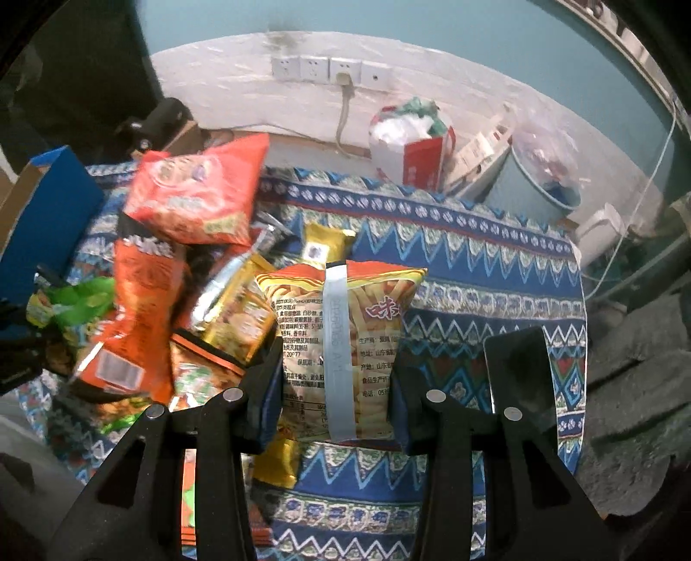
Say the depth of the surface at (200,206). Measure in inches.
7.8 inches.
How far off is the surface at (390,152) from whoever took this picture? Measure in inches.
20.8 inches.
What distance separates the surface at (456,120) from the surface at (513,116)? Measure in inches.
6.7 inches.
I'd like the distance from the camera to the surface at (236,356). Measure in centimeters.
18.4 centimeters.
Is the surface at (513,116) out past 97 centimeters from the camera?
No.
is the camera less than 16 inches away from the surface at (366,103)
No.
